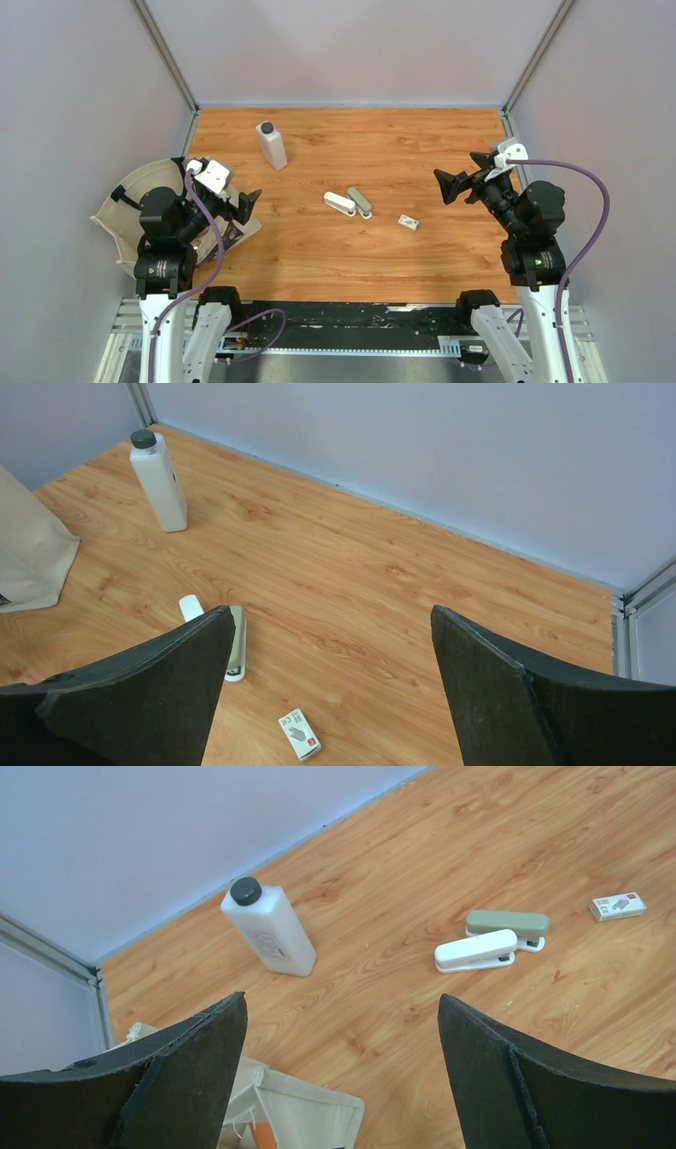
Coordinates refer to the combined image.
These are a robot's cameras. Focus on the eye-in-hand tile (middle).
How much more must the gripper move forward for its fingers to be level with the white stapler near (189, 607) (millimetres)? About 199 millimetres.
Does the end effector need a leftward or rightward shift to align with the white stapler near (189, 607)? Left.
